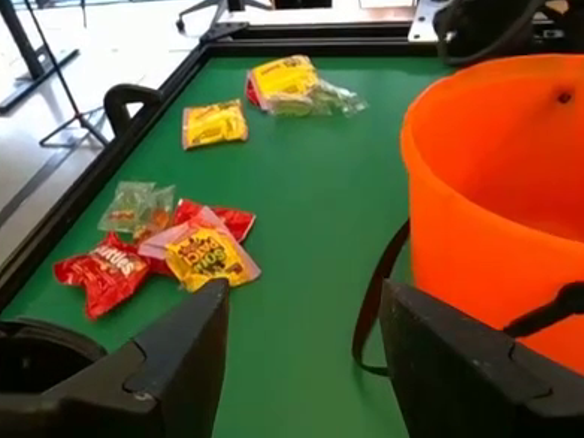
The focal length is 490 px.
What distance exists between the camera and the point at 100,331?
14.15 inches

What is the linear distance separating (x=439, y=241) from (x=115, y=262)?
25.8 cm

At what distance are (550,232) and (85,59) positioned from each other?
3.13 m

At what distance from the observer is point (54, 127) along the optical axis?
234.8 cm

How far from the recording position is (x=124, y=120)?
1.991 feet

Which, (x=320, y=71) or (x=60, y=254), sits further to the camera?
(x=320, y=71)

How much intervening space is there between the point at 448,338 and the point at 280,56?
648mm

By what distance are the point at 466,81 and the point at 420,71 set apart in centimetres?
29.8

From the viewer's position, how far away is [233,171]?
0.49m

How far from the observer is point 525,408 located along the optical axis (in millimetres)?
59

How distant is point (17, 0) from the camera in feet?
10.03

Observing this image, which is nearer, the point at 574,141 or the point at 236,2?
the point at 574,141

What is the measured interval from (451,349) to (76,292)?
37.6cm

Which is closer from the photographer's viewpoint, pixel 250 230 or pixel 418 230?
pixel 418 230

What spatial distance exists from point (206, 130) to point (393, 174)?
0.21 metres

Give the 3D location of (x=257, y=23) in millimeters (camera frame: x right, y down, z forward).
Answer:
(-54, -301, 743)

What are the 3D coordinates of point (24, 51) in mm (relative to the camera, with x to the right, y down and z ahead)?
(-1597, -1001, 2734)

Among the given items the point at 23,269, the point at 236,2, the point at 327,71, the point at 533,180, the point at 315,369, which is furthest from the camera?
the point at 236,2

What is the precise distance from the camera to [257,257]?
401 mm

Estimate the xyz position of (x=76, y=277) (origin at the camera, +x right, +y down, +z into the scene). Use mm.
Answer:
(-176, 48, 380)

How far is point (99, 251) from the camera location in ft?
1.32

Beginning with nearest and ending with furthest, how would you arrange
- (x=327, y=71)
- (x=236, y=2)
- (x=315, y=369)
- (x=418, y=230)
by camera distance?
(x=418, y=230)
(x=315, y=369)
(x=327, y=71)
(x=236, y=2)

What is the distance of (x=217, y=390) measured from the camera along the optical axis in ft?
0.30
